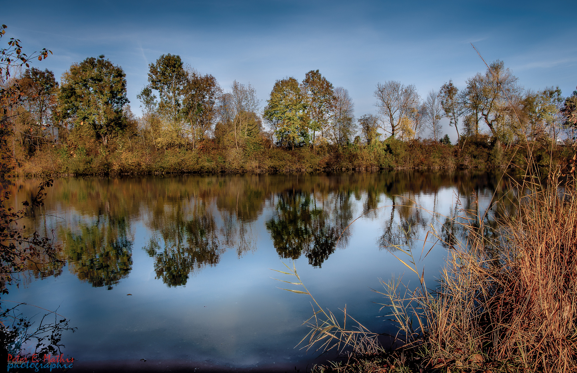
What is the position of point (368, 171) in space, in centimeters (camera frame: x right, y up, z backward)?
(904, 173, -3588)

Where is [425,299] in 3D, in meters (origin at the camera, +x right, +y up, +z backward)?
(1.57, -1.29, -3.63)

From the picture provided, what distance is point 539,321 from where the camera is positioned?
2533mm

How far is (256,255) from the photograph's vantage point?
271 inches

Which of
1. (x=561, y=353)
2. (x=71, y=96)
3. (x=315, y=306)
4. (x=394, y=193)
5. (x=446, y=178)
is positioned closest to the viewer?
(x=561, y=353)

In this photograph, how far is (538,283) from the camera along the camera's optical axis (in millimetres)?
2611

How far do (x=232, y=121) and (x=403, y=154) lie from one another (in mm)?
20065

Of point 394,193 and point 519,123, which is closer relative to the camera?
point 519,123

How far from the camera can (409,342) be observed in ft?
9.11

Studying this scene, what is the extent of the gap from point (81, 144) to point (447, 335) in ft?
122

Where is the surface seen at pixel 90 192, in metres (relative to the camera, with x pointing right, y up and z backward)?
(-11.22, -0.34, -18.06)

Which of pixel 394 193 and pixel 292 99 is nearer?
pixel 394 193

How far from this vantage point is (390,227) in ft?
30.0

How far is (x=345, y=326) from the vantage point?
390 centimetres

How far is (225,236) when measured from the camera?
27.5 feet

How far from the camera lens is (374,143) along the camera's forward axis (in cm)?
3744

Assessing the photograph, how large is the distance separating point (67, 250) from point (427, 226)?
9153 millimetres

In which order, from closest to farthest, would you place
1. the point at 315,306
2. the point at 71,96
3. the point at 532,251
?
the point at 532,251 < the point at 315,306 < the point at 71,96

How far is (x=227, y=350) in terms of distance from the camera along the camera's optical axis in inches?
138

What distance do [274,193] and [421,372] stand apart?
14.5m

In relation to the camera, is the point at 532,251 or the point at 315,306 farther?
the point at 315,306

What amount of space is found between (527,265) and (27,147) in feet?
108

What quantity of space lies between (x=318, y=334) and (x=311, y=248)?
3.42 metres
